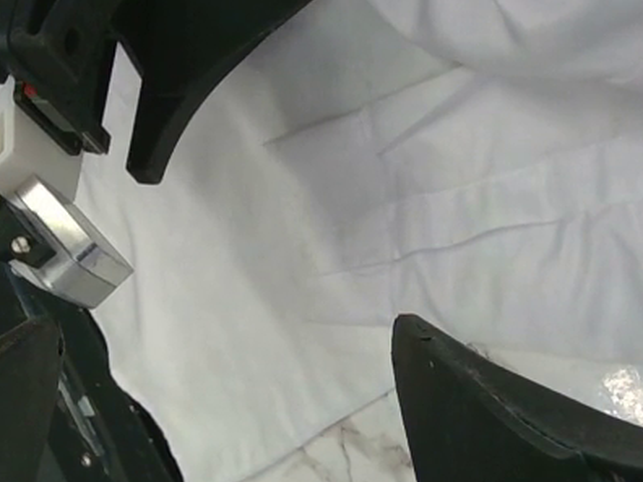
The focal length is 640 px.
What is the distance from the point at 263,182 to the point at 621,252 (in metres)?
0.169

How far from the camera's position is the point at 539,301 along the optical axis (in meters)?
0.268

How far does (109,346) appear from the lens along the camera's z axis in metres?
0.432

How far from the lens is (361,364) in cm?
32.3

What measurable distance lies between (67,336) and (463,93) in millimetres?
345

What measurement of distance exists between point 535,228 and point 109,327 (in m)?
0.292

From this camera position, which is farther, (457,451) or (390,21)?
(390,21)

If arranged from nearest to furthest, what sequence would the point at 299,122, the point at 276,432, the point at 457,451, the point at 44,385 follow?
the point at 457,451 → the point at 44,385 → the point at 299,122 → the point at 276,432

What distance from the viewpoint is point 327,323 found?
0.329m

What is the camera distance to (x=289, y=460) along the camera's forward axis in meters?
0.363

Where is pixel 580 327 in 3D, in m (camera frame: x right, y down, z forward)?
(0.101, 0.034, 0.262)

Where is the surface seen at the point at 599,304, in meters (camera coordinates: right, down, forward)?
(0.106, 0.024, 0.256)

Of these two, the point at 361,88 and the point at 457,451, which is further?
the point at 361,88

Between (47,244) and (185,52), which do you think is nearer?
(47,244)

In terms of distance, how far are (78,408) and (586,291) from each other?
0.376 metres

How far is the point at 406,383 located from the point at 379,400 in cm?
19.3

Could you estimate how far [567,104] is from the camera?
25.1 centimetres

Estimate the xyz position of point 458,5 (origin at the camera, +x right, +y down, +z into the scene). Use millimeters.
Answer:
(49, -84, 235)

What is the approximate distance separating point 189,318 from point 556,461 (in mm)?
331

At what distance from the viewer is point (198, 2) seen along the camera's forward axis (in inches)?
10.61

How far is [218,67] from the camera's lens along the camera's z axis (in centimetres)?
26.5

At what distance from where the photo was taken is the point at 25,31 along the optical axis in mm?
166

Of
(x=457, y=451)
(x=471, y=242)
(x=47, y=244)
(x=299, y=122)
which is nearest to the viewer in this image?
(x=457, y=451)
